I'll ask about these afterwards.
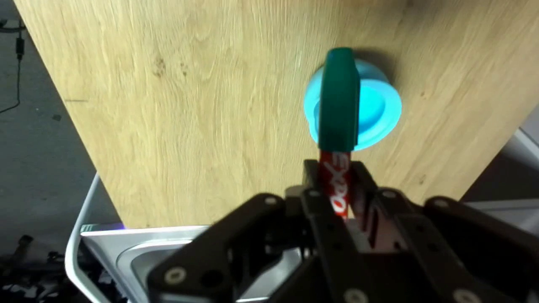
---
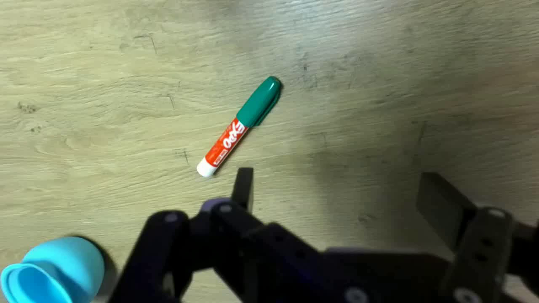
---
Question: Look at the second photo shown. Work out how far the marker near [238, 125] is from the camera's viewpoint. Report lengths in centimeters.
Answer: 29.8cm

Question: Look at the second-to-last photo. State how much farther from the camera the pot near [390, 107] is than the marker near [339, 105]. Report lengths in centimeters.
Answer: 17.8cm

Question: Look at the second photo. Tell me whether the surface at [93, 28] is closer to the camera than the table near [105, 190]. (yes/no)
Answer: Yes

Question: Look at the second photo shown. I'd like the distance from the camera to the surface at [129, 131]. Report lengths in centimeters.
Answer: 34.9cm

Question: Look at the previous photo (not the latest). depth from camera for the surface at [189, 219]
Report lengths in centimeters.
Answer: 56.6cm

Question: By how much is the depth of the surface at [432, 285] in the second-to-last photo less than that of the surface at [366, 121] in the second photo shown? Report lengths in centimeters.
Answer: 21.3cm

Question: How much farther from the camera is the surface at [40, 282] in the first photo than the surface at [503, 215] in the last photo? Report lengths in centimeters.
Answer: 239.1cm

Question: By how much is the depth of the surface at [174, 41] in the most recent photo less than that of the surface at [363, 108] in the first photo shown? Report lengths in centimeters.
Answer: 6.5cm

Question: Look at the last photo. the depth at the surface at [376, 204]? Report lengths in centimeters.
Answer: 31.7cm

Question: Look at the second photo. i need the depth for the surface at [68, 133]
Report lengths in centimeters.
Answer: 36.8cm

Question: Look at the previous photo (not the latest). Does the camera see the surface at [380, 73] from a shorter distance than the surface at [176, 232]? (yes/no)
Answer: Yes

